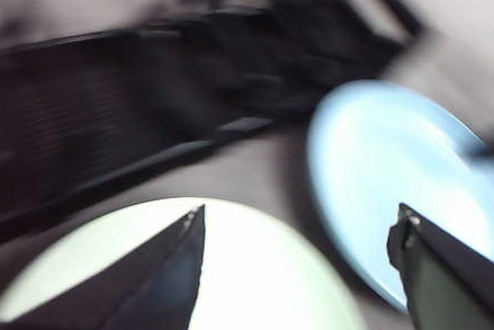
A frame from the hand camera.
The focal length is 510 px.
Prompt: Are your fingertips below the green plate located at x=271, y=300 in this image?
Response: no

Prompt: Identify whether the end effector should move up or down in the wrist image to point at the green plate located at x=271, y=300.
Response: down

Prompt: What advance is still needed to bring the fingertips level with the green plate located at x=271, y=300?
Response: approx. 14.2 centimetres

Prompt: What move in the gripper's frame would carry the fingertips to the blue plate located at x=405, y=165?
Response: right: 9.0 centimetres, down: 12.0 centimetres and forward: 28.5 centimetres

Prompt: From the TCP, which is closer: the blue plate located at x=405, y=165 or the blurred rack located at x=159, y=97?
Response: the blurred rack

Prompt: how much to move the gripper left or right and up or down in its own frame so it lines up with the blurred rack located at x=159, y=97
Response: left: 9.8 centimetres and down: 3.7 centimetres

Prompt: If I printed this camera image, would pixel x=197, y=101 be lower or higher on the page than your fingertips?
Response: higher

